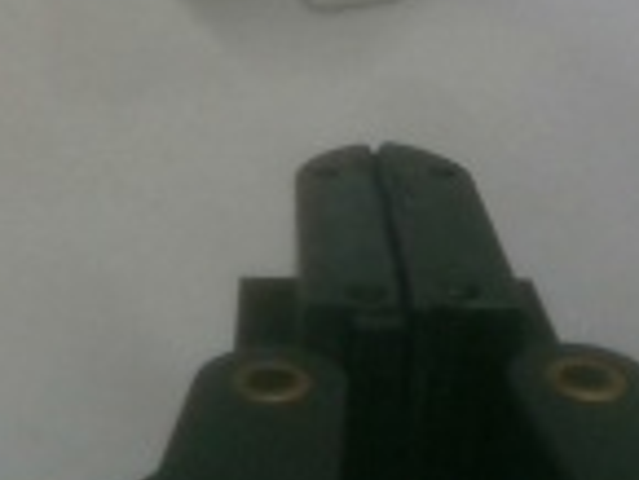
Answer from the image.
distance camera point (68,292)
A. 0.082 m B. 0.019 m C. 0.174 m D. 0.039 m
C.
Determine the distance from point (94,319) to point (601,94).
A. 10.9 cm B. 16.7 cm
A.
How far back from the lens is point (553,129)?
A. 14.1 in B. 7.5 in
B.
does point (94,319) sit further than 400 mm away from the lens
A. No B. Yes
A.
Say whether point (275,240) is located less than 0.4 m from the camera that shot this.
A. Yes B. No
A.
